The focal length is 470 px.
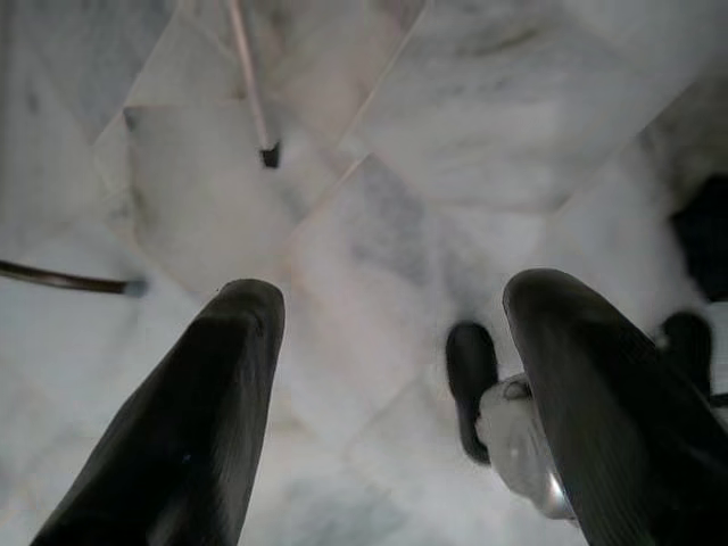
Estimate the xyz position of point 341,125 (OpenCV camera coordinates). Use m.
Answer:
(-0.036, -0.202, 0.636)

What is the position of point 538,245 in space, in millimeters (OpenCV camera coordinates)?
(232, -36, 620)

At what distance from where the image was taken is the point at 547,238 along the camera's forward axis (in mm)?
619

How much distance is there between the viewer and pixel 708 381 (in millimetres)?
589

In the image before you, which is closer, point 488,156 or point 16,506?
point 488,156

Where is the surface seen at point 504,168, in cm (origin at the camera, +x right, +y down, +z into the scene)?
(18.6, -13.9, 62.0)

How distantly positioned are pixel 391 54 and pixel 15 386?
2.606ft

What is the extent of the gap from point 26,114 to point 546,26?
80.7cm

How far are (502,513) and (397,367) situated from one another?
254mm

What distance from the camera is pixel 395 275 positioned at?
0.64 metres

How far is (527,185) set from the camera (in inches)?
24.34

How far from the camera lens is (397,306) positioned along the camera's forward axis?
0.64 metres

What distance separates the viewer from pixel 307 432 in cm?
66.3

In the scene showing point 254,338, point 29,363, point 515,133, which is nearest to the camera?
point 254,338

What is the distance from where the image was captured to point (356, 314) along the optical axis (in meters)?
0.65

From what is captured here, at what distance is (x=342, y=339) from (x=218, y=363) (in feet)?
1.94

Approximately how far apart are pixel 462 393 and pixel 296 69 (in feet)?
1.62

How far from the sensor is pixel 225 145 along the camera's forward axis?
65.1 cm

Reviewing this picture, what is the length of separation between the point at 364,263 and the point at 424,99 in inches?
9.41

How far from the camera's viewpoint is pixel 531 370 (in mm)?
91

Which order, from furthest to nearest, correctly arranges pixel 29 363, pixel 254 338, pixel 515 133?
pixel 29 363 > pixel 515 133 > pixel 254 338

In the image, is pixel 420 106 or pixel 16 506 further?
pixel 16 506
